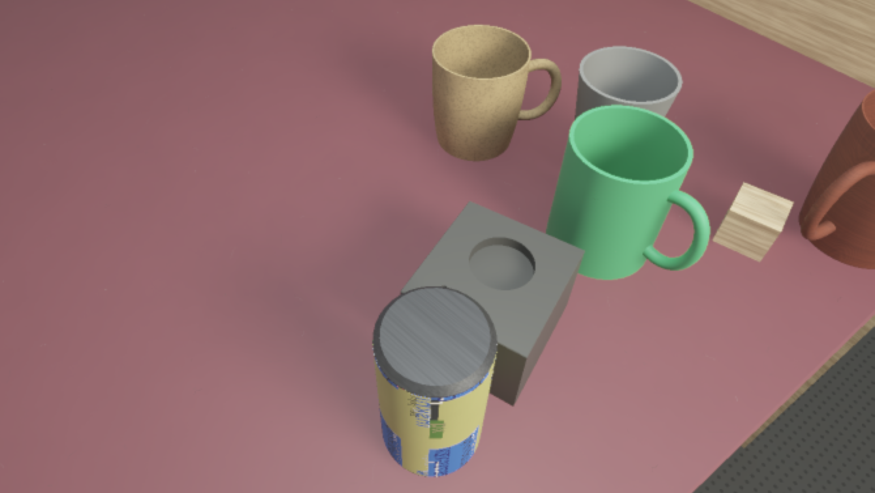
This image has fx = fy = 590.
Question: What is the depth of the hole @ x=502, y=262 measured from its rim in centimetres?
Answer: about 0.9 cm

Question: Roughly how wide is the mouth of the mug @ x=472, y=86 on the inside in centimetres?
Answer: about 8.5 cm

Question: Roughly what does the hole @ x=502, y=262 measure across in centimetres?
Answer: about 4.6 cm

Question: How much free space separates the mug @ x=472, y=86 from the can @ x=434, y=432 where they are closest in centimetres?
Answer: about 22.8 cm

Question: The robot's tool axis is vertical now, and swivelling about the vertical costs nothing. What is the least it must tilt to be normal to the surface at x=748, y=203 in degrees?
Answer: about 0°

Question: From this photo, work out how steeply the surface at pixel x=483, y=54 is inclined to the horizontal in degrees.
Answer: about 89°

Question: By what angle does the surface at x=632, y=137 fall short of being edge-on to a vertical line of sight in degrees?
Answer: about 0°

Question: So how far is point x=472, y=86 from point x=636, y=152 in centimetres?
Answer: about 14.6 cm

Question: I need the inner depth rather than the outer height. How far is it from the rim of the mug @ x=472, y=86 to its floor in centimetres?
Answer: about 9.5 cm

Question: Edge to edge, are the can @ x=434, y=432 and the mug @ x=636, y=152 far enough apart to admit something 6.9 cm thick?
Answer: yes

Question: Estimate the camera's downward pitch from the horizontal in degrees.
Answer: about 51°

